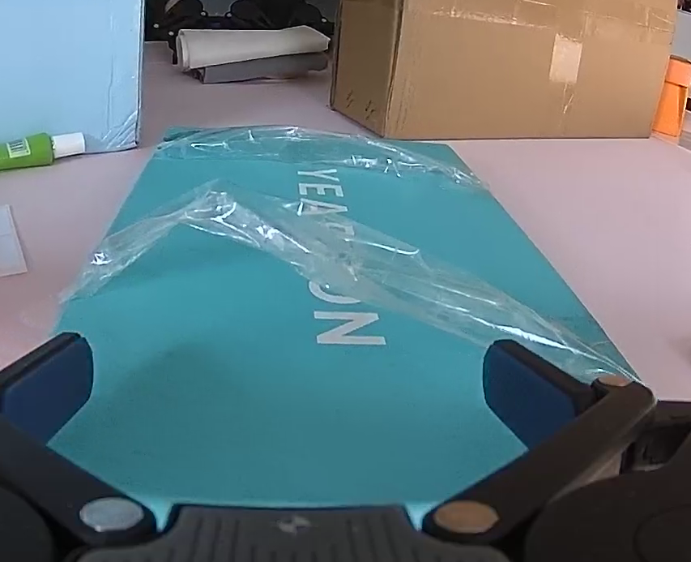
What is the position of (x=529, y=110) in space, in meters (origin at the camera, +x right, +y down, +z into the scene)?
(0.184, -0.162, 0.560)

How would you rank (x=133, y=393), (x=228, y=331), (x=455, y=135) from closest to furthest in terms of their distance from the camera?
(x=133, y=393), (x=228, y=331), (x=455, y=135)

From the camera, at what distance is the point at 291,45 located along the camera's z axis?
27.30 inches

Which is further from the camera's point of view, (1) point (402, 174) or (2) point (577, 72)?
(2) point (577, 72)

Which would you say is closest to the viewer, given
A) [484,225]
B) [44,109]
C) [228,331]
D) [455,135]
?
[228,331]

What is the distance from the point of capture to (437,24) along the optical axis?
467mm

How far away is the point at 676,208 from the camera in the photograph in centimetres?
44.0

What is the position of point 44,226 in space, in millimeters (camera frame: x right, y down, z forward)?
(-161, -26, 295)

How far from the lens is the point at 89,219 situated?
12.20 inches

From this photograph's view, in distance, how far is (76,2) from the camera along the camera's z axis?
1.121 feet

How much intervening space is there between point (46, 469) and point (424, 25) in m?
0.471

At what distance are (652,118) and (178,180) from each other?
1.992ft

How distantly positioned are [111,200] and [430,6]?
301 millimetres

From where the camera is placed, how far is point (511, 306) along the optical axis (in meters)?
0.221

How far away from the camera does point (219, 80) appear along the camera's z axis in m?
0.650

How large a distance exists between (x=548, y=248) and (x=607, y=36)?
35.4 centimetres

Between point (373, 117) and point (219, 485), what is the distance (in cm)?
43.0

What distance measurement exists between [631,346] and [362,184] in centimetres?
16.1

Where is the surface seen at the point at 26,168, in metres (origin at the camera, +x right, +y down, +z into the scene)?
(-0.215, -0.071, 0.361)

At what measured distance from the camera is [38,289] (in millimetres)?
245

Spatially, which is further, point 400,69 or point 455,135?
point 455,135

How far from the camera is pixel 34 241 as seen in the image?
0.920 feet

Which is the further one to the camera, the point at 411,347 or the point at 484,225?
the point at 484,225
